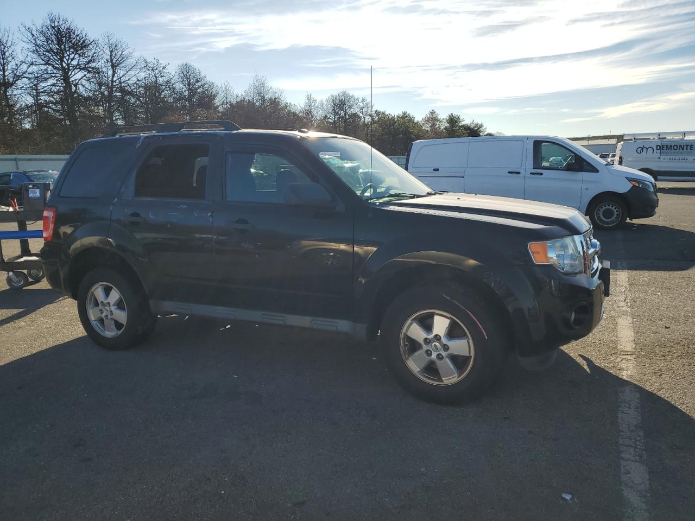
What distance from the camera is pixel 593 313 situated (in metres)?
3.61

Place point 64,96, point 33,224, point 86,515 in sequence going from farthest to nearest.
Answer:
point 64,96 → point 33,224 → point 86,515

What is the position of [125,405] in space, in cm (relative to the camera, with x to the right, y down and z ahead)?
(-161, 105, 392)

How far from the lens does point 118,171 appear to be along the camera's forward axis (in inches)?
195

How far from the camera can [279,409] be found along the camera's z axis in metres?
3.78

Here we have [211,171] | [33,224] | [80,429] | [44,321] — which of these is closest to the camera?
[80,429]

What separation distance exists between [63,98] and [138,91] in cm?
497

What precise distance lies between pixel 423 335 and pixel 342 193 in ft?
3.91

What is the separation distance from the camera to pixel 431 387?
3.75m

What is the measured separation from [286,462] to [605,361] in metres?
2.84

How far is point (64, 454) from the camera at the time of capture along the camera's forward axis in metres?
3.27

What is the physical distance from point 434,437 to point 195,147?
308 cm

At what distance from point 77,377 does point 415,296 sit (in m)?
2.88

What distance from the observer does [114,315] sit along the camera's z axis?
4941mm

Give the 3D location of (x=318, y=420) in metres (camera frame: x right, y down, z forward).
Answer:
(-0.19, 1.07, 3.61)

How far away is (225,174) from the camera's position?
448cm

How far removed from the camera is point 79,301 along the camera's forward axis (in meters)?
5.07

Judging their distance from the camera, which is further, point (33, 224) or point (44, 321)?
point (33, 224)

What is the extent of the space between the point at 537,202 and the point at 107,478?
3.85 metres

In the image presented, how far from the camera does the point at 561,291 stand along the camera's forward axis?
348cm

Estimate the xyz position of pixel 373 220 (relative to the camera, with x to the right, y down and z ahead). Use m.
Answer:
(0.19, -0.29, 3.89)

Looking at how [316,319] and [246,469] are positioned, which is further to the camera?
[316,319]
